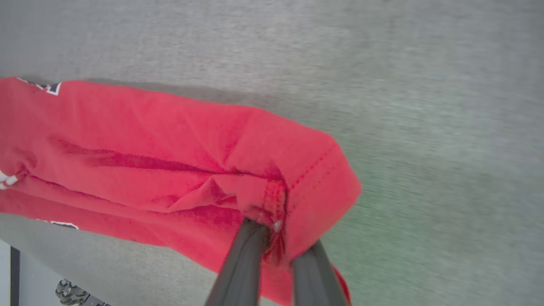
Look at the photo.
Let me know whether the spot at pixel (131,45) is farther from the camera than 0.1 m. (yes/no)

Yes

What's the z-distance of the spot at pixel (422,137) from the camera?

12.2 cm

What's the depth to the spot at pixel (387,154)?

12.6 cm

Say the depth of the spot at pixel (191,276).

16.9 cm

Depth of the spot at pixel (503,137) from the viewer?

11.3 cm

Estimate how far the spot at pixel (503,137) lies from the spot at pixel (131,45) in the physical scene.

26.3 cm

